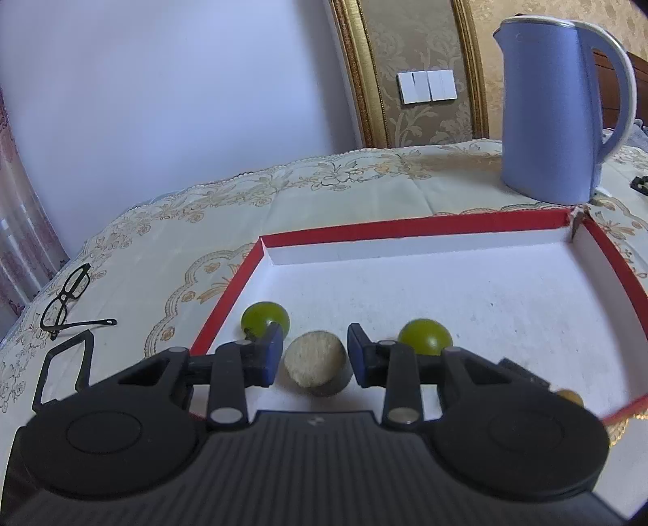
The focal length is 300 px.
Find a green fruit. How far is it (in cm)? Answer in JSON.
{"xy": [259, 314], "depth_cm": 20.4}
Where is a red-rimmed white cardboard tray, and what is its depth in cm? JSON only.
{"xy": [536, 289], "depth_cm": 19.1}
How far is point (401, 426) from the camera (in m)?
0.056
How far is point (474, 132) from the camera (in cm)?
77.9
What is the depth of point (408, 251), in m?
0.262
